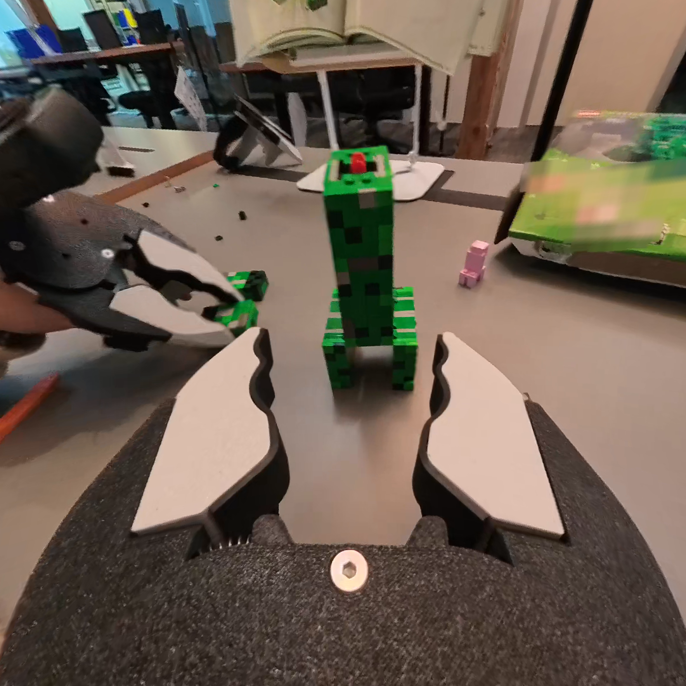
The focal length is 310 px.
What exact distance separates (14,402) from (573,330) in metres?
0.479

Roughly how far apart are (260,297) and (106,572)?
299 mm

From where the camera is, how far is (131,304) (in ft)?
0.723

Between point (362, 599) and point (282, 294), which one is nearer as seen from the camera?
point (362, 599)

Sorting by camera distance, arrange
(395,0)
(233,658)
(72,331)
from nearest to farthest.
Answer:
(233,658)
(72,331)
(395,0)

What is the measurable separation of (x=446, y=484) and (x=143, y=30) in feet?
14.752

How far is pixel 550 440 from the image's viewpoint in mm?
74

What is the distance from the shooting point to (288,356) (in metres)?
0.276

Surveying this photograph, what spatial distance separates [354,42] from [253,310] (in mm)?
390

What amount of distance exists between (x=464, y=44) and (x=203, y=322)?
0.444 metres

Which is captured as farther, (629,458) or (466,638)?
(629,458)

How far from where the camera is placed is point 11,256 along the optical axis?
182 mm

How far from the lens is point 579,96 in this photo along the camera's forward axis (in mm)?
2755

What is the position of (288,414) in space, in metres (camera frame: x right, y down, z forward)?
(-0.041, 0.054, 0.233)

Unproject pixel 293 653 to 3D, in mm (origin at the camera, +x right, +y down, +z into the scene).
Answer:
(-7, 41, 40)

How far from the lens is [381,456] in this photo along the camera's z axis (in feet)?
0.664

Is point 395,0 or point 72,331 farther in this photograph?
point 395,0

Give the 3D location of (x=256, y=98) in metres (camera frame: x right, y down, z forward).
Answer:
(-1.202, -3.395, 4.544)

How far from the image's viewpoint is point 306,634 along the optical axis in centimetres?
4.1

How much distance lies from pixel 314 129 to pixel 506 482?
426.2 cm

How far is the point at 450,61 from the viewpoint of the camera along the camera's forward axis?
0.388 metres

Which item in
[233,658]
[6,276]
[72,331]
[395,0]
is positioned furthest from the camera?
[395,0]

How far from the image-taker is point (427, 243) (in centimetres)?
38.7
